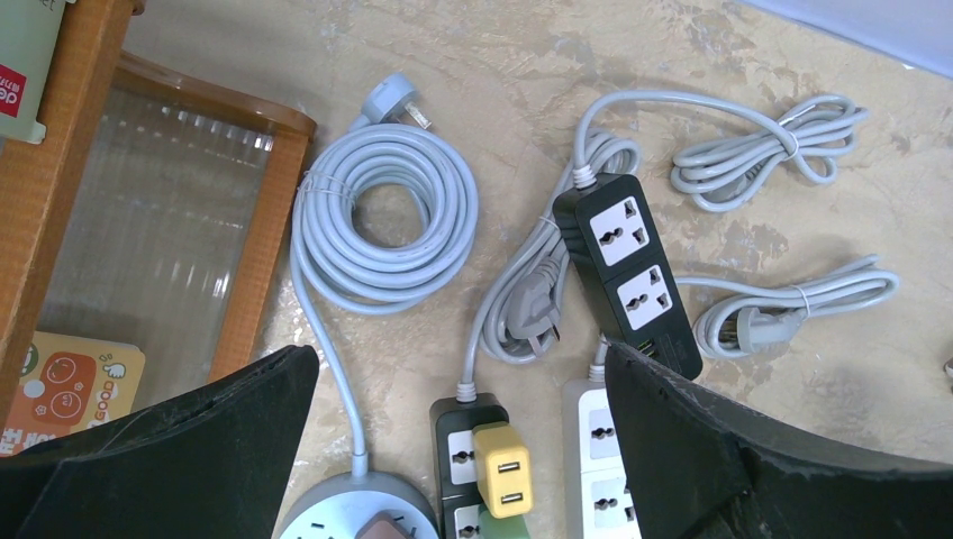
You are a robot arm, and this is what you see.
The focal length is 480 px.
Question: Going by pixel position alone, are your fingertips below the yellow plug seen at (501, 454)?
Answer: no

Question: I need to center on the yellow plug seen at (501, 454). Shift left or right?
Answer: right

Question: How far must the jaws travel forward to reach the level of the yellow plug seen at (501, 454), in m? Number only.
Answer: 0.025

